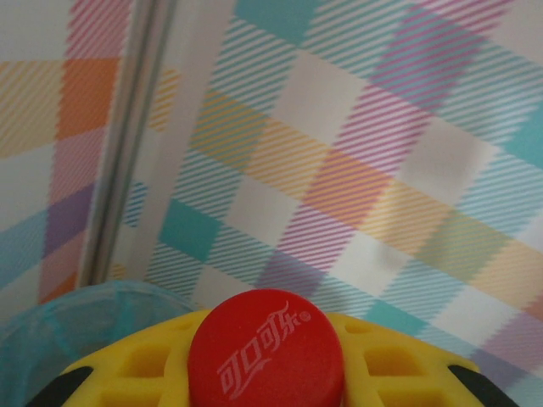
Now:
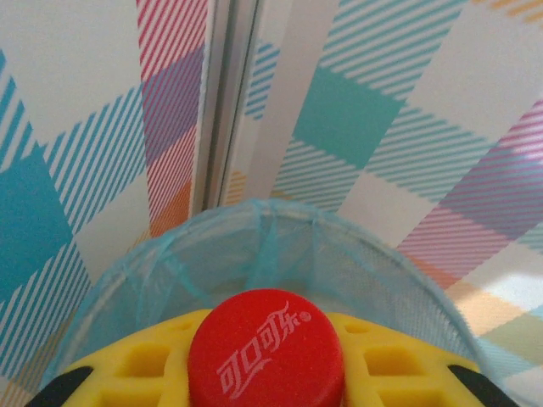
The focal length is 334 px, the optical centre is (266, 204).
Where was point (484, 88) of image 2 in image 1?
[261, 218]
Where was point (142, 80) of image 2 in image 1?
[49, 206]
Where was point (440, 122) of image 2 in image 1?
[243, 235]
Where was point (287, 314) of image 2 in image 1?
on the gripper
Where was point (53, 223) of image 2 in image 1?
out of view
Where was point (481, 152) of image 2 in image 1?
[268, 253]
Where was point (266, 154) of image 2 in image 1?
[139, 252]
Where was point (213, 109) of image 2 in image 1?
[99, 220]
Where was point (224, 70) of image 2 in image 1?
[109, 196]
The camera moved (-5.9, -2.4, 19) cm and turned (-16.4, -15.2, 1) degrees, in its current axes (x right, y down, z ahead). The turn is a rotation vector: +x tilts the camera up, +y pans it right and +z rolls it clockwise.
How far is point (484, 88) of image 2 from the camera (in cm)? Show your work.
Same point in image 1: (261, 218)
Lens distortion: small
Corrected for the turn = (261, 218) rotated by (16.4, 15.2, -1) degrees = (353, 118)
Parallax in x = 353 - 484 = -131 px
Pixels from centre = 353 - 266 = 87 px
Depth = (focal length × move right - pixels from centre × move ahead) / parallax = (334 × (-5.9) - 87 × 19) / (-131) = (-1970.6 - 1653) / (-131) = -3623.6 / (-131) = 27.7 cm
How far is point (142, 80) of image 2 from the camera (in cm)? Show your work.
Same point in image 1: (49, 206)
Lens distortion: small
Corrected for the turn = (49, 206) rotated by (16.4, 15.2, -1) degrees = (153, 116)
Parallax in y = 116 - 80 = 36 px
Pixels from centre = 116 - 204 = -88 px
Depth = (focal length × move down - pixels from centre × move ahead) / parallax = (334 × (-2.4) - (-88) × 19) / 36 = (-801.6 - (-1672)) / 36 = 870.4 / 36 = 24.2 cm
